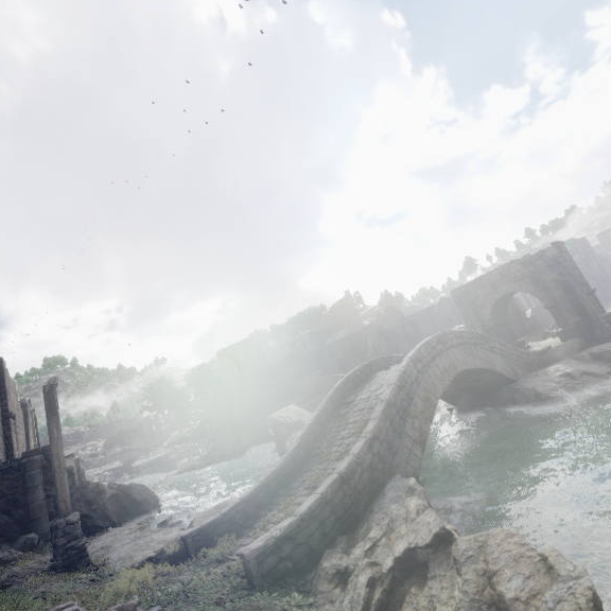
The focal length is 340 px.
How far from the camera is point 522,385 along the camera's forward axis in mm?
15291

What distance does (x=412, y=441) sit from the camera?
405 inches

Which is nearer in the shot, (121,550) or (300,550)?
(300,550)

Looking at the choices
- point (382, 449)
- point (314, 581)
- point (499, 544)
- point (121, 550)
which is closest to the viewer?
point (499, 544)

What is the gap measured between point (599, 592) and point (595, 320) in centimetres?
1828

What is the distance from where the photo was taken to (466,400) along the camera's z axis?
17020mm

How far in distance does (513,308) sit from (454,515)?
31606 millimetres

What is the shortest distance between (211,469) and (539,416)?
99.1 feet

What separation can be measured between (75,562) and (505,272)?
2727cm

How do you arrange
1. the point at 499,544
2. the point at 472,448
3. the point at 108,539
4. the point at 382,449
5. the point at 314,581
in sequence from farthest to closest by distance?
the point at 472,448 → the point at 108,539 → the point at 382,449 → the point at 314,581 → the point at 499,544

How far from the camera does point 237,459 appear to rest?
34.9 metres

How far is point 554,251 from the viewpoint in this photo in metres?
22.6

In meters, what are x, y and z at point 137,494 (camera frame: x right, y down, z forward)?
(-8.19, 9.22, 16.36)

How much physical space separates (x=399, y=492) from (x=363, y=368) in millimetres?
8100

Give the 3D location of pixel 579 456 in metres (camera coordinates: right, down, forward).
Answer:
(9.03, 5.00, 11.63)

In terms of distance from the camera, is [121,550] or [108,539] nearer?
[121,550]

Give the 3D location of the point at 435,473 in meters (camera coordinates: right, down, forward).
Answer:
(5.19, 6.77, 13.95)

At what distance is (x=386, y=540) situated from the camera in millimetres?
6744

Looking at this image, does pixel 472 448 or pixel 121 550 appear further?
pixel 472 448

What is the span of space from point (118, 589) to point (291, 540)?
372 cm

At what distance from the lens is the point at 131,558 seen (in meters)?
9.21

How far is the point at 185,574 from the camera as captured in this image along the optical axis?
25.2 feet

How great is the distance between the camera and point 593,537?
285 inches
